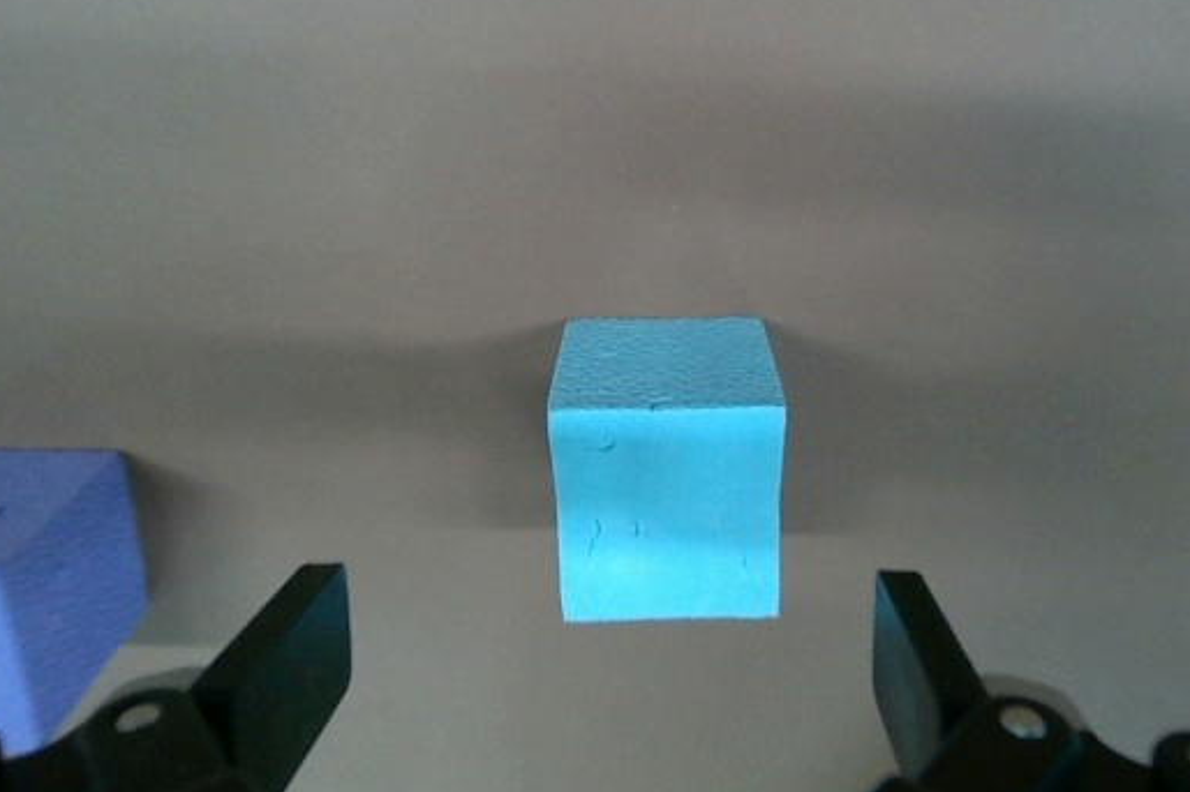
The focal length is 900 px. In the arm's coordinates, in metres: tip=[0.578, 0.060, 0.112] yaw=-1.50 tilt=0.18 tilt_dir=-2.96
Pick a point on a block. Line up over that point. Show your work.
Block: pixel (666, 467)
Spot straight below the gripper: (626, 443)
Error right in the picture ≈ 0.010 m
Error up in the picture ≈ -0.007 m
Picture right, in the arm's axes = (cos(yaw), sin(yaw)) = (cos(-1.50), sin(-1.50)) = (0.071, -0.997)
Picture up, in the arm's axes = (-sin(yaw), cos(yaw)) = (0.997, 0.071)
Move = error right × picture right + error up × picture up = 0.010 × (0.071, -0.997) + (-0.007) × (0.997, 0.071) = (-0.006, -0.010) m
New position = tip + move = (0.578, 0.060) + (-0.006, -0.010) = (0.572, 0.050) m
Length of the move = √((-0.006)² + (-0.010)²) = 0.012 m
Lined up already (within 0.02 m)? 0.012 < 0.02, so yes
